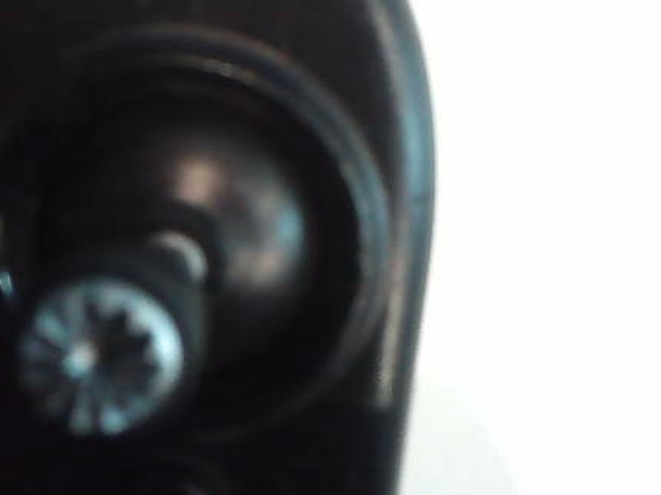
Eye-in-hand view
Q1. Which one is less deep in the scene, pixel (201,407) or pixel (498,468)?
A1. pixel (201,407)

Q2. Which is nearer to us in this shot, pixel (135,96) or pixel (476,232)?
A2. pixel (135,96)

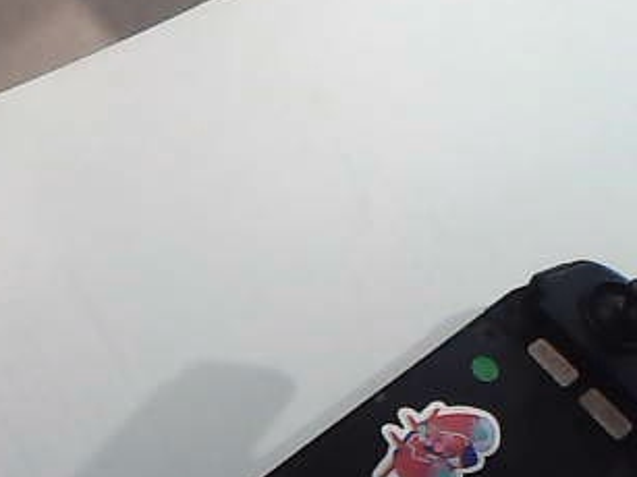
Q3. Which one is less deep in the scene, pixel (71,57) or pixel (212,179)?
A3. pixel (212,179)

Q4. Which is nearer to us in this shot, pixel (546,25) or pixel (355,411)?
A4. pixel (355,411)

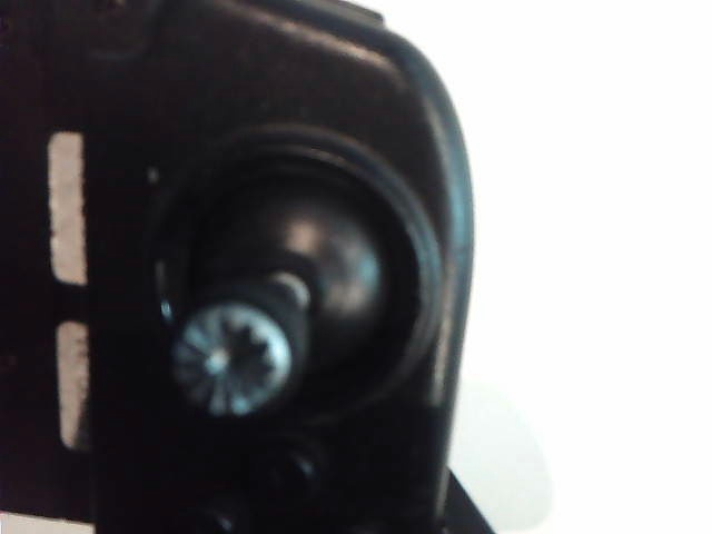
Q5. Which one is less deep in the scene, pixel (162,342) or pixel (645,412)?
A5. pixel (162,342)

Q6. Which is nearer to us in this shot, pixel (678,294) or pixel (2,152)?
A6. pixel (2,152)

